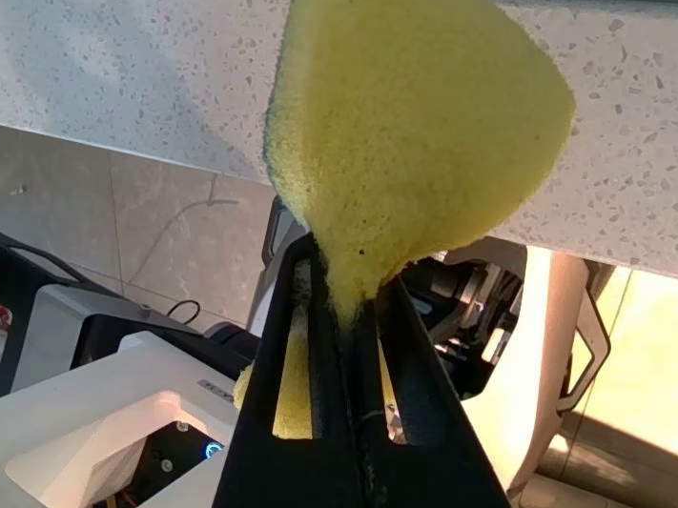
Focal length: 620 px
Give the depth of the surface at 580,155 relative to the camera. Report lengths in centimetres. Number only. 26.3
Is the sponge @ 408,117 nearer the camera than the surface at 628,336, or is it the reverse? sponge @ 408,117
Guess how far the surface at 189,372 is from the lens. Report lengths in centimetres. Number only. 42.6
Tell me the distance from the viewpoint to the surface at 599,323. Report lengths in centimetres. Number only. 94.7
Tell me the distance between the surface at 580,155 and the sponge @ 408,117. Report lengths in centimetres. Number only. 17.9
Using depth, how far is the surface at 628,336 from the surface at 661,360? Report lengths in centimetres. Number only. 6.8
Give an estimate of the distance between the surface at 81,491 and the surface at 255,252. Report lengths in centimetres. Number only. 107.6
